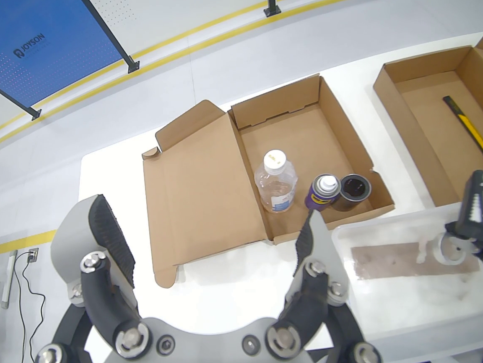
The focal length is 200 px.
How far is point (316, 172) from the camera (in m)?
0.433
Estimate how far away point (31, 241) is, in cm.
169.4
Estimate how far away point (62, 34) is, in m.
1.690
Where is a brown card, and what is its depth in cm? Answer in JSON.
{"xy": [385, 259], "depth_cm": 35.4}
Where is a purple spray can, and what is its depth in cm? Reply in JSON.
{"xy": [321, 192], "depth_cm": 32.6}
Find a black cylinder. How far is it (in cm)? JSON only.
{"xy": [355, 192], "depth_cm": 34.8}
